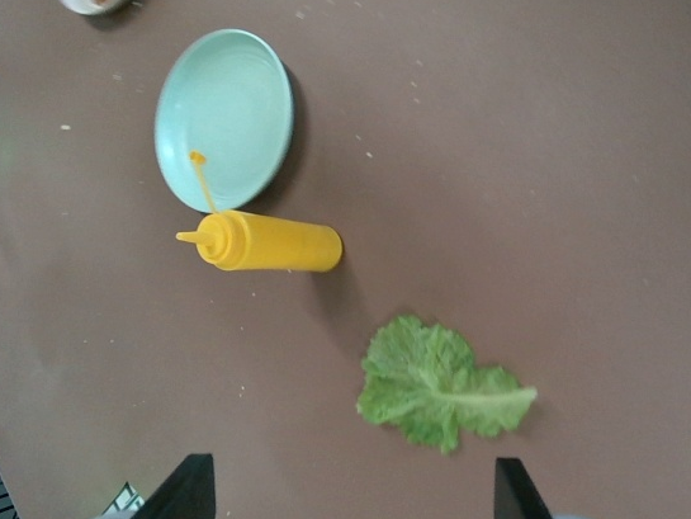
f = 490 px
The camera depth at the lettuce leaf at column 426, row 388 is 43.5 centimetres.
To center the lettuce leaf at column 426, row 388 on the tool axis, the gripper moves 4.5 centimetres to the right and 5.9 centimetres down.
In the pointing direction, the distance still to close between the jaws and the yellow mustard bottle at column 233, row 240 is 21.5 centimetres.
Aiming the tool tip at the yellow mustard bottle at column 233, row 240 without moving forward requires 10.5 centimetres to the left and 7.3 centimetres up.
